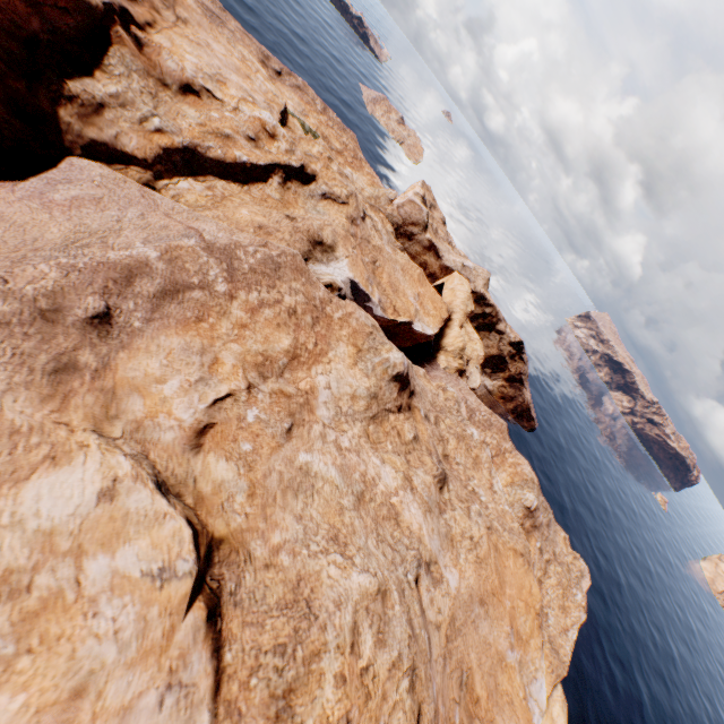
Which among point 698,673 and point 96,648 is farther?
point 698,673

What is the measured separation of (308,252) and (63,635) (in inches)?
990

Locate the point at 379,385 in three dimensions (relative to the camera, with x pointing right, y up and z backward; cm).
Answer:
(129, -170, -2661)

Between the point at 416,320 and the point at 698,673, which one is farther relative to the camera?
the point at 698,673

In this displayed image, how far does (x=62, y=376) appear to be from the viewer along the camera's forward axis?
1300 cm

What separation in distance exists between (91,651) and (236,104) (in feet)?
128

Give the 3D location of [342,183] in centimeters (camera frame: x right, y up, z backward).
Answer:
(-218, 1966, -3994)

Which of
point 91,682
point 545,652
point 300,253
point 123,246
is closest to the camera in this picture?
point 91,682

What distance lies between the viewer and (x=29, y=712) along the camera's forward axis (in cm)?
888

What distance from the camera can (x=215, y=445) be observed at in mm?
16438

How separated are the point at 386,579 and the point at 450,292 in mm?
45621

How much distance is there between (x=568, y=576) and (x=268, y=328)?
148 feet

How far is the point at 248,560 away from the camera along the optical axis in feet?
49.1

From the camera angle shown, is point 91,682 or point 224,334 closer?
point 91,682

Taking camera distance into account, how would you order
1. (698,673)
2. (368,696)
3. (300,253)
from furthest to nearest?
1. (698,673)
2. (300,253)
3. (368,696)

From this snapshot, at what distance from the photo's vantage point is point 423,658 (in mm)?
16750

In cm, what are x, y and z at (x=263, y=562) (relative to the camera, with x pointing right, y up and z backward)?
(-411, -833, -1502)

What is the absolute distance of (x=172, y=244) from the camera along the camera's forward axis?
18328 millimetres

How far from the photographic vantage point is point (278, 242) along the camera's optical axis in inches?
1071

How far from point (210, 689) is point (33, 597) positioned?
20.3 feet

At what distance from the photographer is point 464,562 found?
2366 cm

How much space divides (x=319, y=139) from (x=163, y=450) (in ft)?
168

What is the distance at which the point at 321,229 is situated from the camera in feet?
99.3
